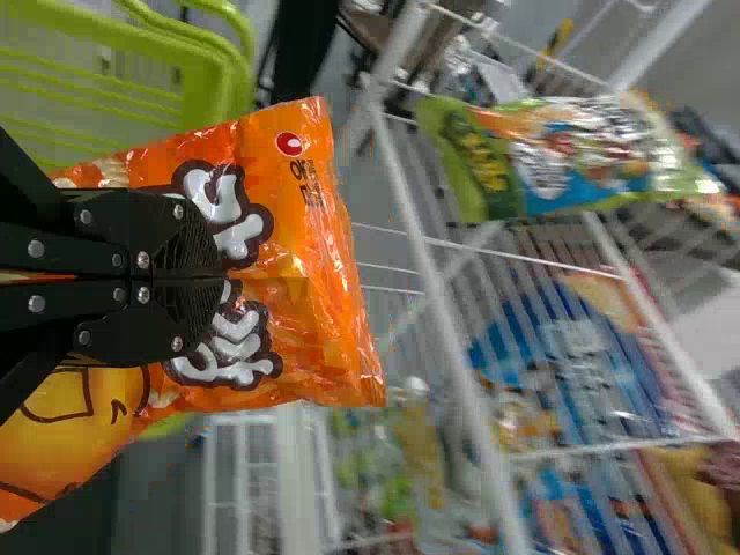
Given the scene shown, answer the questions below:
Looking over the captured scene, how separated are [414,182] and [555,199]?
1784 mm

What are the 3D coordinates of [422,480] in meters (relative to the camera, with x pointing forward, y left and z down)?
(0.480, -0.050, 0.218)

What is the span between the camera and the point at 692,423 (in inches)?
14.86

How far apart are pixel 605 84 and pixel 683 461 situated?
0.388 metres

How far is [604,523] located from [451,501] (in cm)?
14.1

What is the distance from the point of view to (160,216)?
5.04 inches

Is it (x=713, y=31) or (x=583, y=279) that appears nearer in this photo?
(x=583, y=279)

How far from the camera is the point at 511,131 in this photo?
0.398 m

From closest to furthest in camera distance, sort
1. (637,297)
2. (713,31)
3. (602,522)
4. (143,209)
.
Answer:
(143,209) → (602,522) → (637,297) → (713,31)

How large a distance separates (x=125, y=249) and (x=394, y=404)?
2.179 ft

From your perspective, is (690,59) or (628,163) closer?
(628,163)

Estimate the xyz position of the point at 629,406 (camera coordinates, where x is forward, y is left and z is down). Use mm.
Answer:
(391, -220, 114)

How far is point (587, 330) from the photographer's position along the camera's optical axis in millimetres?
435

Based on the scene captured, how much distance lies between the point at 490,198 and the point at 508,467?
24.7cm

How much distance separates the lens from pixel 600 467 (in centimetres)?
37.2

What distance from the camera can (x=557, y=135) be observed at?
398mm

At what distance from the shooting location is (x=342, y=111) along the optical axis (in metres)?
2.292

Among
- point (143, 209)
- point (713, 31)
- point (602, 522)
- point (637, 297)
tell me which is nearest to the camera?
point (143, 209)

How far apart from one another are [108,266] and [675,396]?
443mm

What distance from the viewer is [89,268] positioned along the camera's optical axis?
104 millimetres

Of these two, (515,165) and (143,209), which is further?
(515,165)

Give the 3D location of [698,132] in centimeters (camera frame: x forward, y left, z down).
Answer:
(142.4, -102.2, -45.1)

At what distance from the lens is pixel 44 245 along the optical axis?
0.092m
